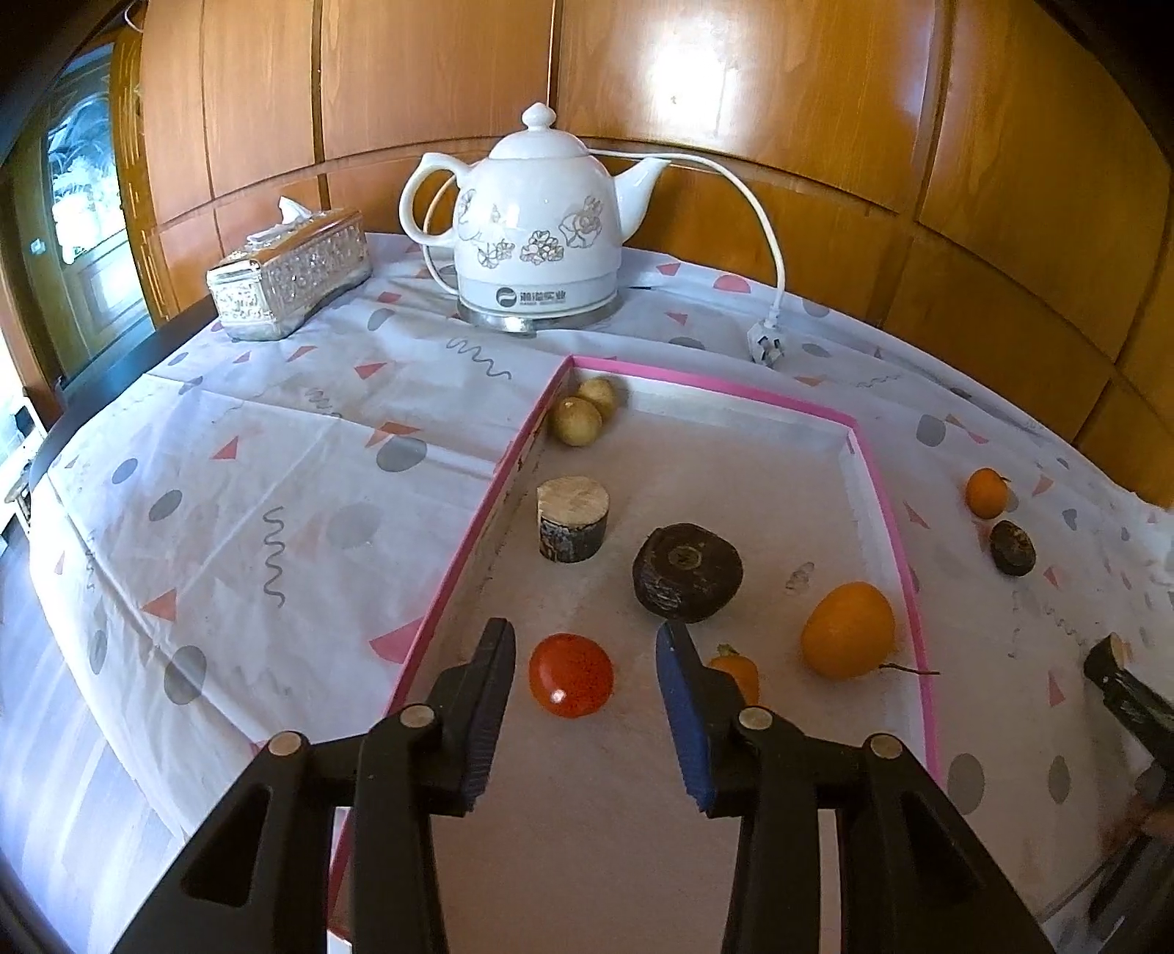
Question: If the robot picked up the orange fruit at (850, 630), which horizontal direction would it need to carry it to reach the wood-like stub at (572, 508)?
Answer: Left

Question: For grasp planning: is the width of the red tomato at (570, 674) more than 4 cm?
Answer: No

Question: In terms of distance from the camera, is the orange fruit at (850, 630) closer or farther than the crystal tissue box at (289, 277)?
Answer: Closer

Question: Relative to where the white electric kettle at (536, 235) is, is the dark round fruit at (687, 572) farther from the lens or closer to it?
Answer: Closer

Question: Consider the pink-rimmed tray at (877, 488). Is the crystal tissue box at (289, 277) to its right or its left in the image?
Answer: Left

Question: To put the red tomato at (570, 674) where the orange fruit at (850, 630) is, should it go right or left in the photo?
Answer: Right

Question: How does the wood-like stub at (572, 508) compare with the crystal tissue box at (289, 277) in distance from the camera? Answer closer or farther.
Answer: Closer

